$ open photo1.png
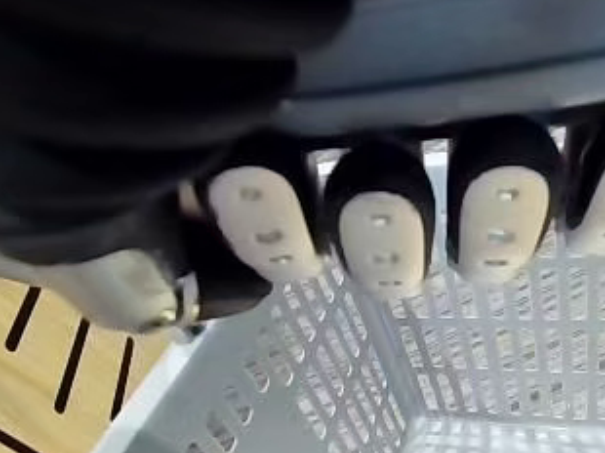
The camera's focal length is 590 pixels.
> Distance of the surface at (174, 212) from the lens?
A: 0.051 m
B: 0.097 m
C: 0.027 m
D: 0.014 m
B
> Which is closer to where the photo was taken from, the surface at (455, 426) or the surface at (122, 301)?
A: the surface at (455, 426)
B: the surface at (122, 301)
B
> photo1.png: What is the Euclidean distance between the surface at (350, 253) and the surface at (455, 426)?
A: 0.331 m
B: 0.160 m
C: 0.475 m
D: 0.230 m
A
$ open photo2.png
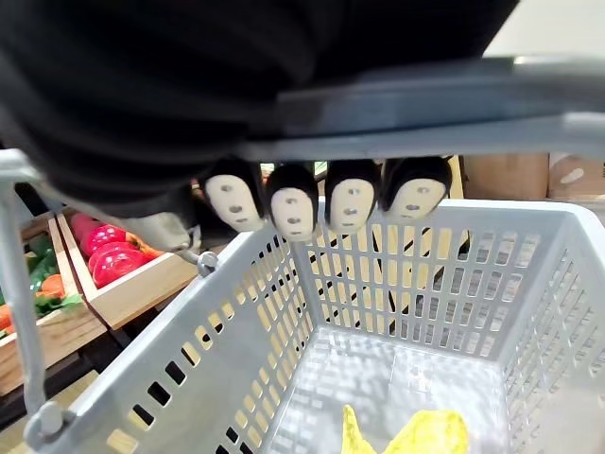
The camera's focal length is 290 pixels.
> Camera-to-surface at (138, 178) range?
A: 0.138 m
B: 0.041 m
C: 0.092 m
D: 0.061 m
D
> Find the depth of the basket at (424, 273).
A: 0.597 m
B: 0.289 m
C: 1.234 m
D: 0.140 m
B
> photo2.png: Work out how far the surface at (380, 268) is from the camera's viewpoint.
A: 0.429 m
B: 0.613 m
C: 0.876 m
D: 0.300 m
D
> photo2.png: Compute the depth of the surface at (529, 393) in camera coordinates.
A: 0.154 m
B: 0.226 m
B
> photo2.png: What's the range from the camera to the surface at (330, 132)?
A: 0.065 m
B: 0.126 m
A
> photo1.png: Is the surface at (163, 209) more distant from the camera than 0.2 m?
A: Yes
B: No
B
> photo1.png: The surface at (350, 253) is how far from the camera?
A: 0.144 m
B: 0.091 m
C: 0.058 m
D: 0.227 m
B
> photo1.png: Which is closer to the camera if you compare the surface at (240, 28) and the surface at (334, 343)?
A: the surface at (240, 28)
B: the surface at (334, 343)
A
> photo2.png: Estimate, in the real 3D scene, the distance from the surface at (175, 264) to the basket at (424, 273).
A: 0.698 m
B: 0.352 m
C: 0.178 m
B
